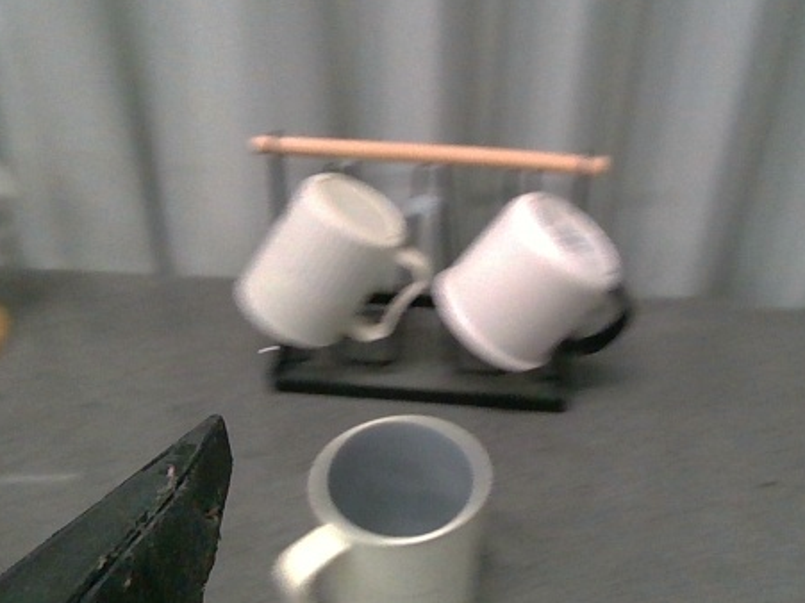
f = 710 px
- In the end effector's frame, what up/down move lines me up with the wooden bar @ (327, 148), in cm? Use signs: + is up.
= -10.8
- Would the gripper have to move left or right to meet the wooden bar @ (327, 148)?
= left
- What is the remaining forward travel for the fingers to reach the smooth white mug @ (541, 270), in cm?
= 30.6
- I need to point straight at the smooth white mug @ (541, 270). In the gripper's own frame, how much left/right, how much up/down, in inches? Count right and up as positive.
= (+1.8, -5.8)
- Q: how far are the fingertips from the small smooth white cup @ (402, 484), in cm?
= 31.9
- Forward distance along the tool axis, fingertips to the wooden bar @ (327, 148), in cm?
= 41.2
